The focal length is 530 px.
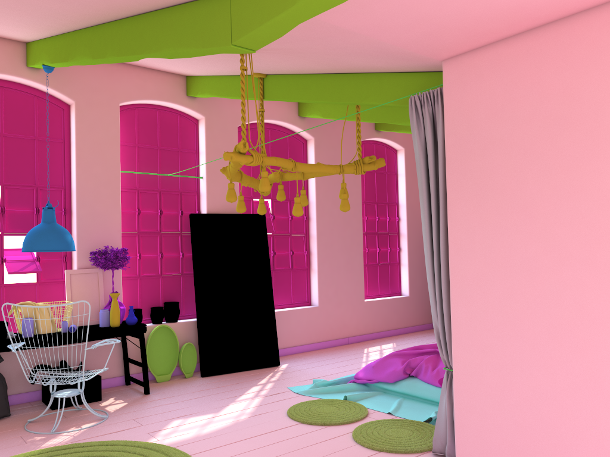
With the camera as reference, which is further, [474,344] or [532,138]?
[474,344]

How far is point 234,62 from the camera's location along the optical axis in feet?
17.2

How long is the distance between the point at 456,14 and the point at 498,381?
2234mm

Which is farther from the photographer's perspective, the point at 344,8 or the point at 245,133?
the point at 245,133

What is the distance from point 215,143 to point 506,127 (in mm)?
5083

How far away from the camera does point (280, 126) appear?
8.67m

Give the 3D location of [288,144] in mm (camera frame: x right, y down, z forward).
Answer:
(-272, -1503, 8782)

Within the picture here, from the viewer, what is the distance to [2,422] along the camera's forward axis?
5250 millimetres

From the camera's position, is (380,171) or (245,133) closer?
(245,133)

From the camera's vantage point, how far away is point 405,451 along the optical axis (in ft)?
13.8

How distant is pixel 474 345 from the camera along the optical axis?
11.4ft

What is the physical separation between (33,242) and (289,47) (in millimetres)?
3338

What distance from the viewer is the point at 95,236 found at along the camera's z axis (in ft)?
21.4

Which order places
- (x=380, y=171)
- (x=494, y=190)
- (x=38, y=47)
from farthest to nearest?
1. (x=380, y=171)
2. (x=38, y=47)
3. (x=494, y=190)

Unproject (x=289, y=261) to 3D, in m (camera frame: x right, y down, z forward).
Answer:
(-0.26, 0.44, 8.70)

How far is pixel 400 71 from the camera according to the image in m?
4.36

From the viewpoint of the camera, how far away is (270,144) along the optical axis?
28.0 ft

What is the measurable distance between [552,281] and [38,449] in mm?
4161

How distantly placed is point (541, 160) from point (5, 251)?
5885 mm

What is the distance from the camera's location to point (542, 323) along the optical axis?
3.13 metres

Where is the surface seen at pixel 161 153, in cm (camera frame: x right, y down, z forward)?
(-200, -114, 736)

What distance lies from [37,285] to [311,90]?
396 cm

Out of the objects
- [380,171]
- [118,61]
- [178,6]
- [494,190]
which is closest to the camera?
[178,6]
